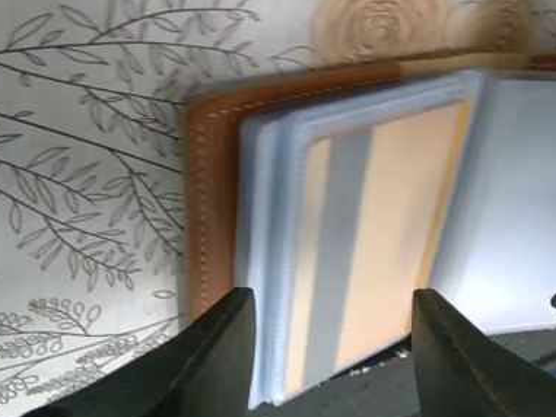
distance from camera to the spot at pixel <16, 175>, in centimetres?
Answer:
12.8 centimetres.
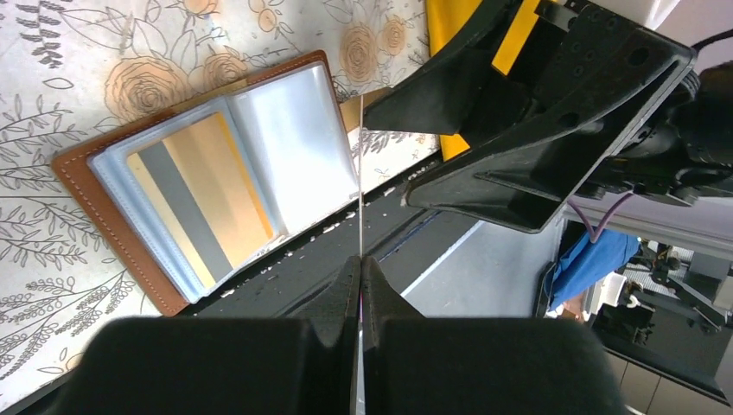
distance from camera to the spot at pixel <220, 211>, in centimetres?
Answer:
20.9 centimetres.
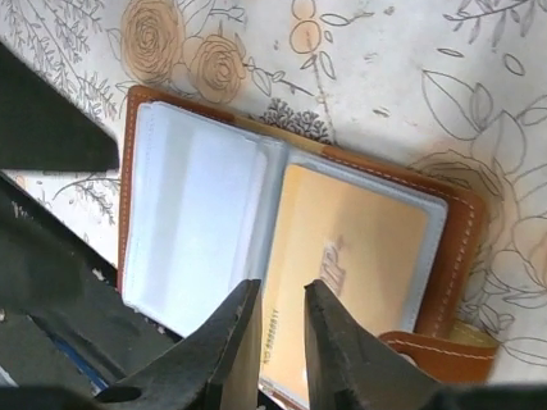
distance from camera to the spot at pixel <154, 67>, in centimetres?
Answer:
24.2 centimetres.
